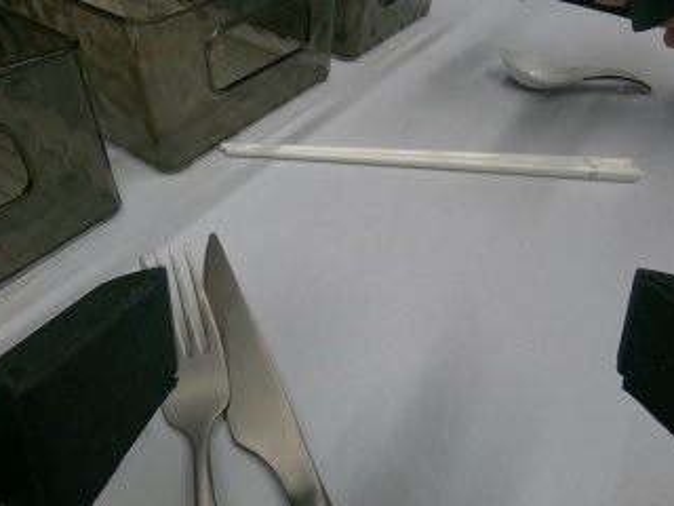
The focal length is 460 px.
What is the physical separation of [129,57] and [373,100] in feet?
0.526

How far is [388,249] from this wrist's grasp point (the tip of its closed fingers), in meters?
0.103

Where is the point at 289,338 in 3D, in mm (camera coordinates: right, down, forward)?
(-18, 33, 178)

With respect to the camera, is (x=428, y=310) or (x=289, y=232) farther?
(x=289, y=232)

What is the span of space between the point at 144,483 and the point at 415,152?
210 millimetres

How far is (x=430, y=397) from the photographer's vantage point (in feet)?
0.542

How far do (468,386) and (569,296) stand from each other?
0.238 feet

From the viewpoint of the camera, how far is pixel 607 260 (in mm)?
221

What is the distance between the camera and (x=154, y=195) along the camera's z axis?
0.227 m

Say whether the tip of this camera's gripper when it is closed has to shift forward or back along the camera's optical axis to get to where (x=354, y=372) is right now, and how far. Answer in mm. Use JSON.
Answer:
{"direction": "forward", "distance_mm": 58}

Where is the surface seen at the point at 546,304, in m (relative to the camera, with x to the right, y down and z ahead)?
(0.093, 0.023, 0.199)

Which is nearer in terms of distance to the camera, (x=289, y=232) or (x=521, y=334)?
(x=521, y=334)

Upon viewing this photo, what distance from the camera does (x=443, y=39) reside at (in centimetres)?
38.7

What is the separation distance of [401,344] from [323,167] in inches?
4.57

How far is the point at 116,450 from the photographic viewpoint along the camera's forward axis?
70 millimetres

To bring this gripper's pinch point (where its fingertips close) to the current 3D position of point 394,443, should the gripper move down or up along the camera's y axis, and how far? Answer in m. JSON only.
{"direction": "down", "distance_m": 0.058}

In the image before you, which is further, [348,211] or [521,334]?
[348,211]

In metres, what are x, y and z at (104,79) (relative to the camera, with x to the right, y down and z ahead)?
(-0.108, -0.081, 0.215)

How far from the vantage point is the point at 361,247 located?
214 millimetres

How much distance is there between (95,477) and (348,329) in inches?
4.87

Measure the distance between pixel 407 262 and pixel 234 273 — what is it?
0.077 meters

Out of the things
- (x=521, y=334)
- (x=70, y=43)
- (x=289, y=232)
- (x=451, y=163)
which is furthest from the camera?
(x=451, y=163)

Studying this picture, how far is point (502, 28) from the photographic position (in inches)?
16.37

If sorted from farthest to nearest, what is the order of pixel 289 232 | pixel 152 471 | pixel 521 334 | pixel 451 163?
pixel 451 163
pixel 289 232
pixel 521 334
pixel 152 471

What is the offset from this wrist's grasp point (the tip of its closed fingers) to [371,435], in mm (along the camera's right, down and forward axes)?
(-3, 55, 42)

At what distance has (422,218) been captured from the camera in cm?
23.1

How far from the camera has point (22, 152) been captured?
16.6 centimetres
